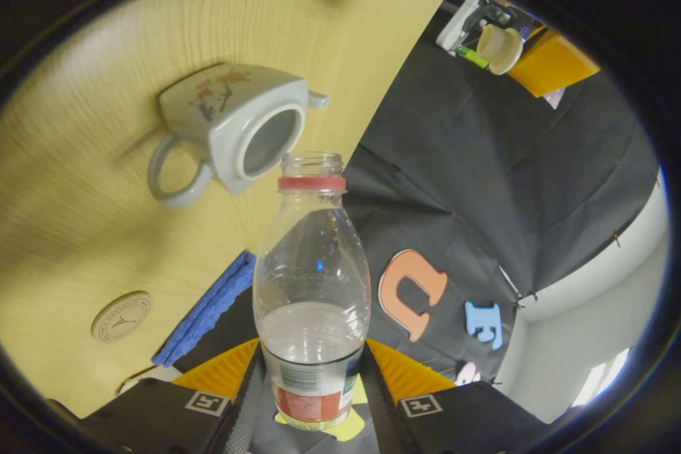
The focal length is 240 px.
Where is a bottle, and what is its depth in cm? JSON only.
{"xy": [310, 272], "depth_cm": 9.3}
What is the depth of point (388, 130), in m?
0.886
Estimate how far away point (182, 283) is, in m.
0.282
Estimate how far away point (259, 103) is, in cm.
7.5
